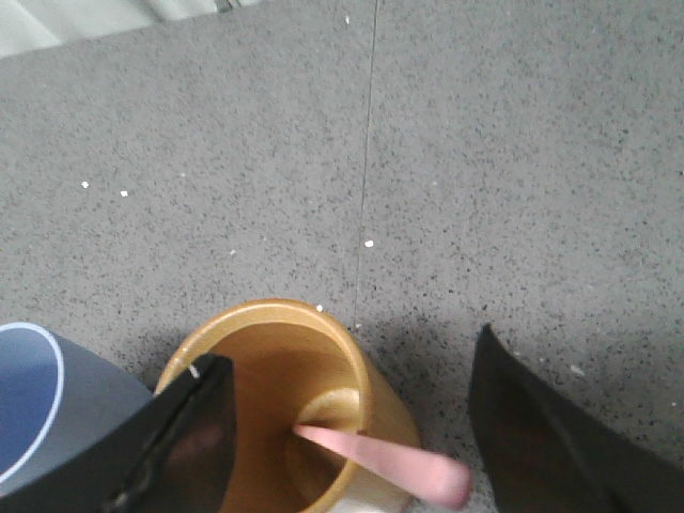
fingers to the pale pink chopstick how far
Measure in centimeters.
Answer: About 3.3 cm.
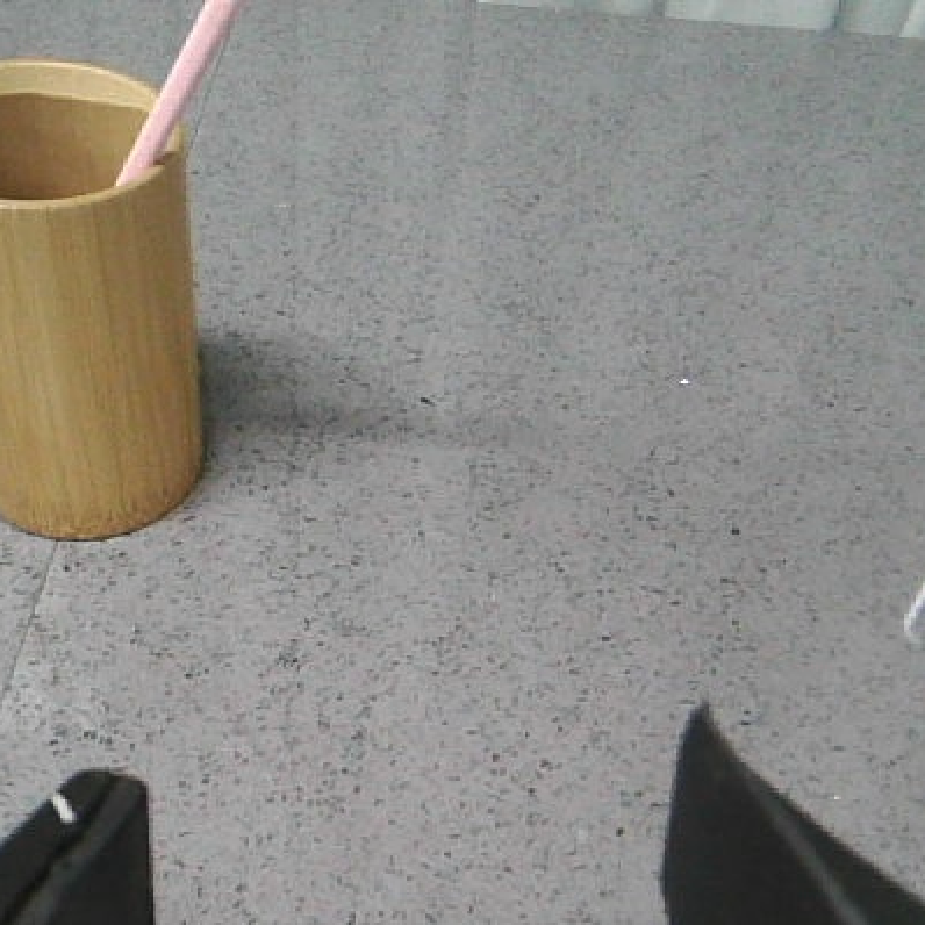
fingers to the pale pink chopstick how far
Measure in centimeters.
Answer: About 23.1 cm.
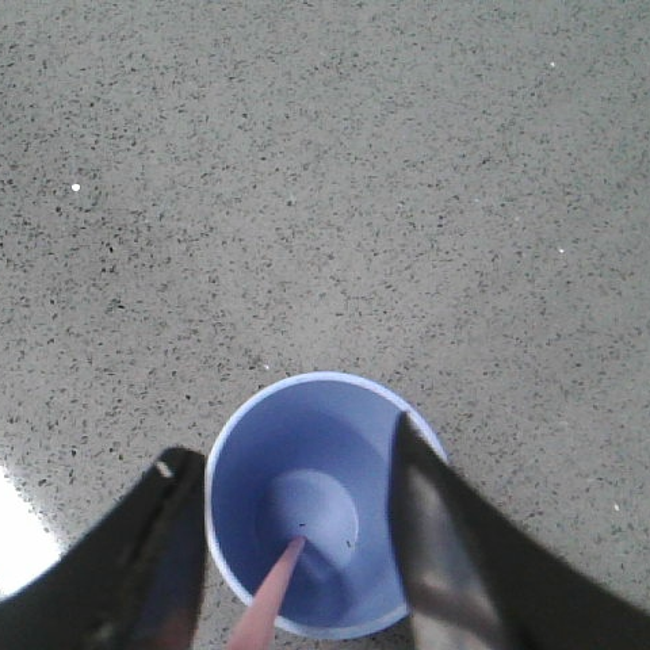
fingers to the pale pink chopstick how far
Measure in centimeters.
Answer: About 5.6 cm.
